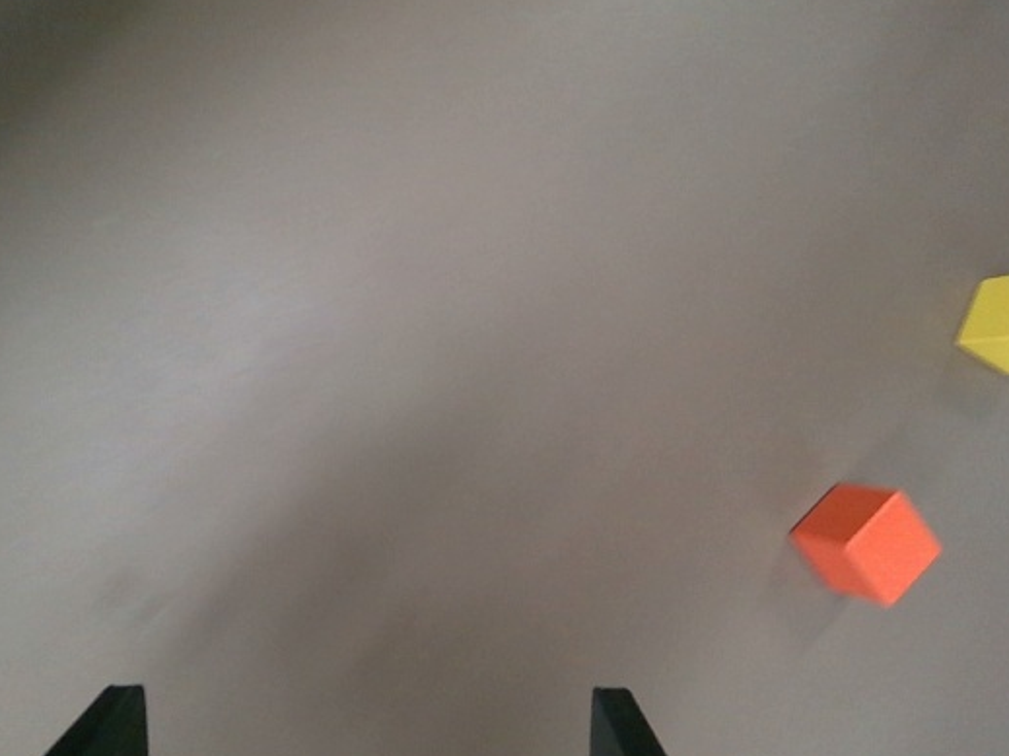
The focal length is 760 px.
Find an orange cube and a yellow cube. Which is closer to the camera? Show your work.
Orange cube: at (866, 545), depth ≈ 43.7 cm
Yellow cube: at (1002, 323), depth ≈ 48.7 cm
Comparison: 43.7 < 48.7
Closer: orange cube
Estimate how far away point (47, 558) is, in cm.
38.5
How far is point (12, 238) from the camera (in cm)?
38.1
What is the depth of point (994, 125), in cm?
51.5
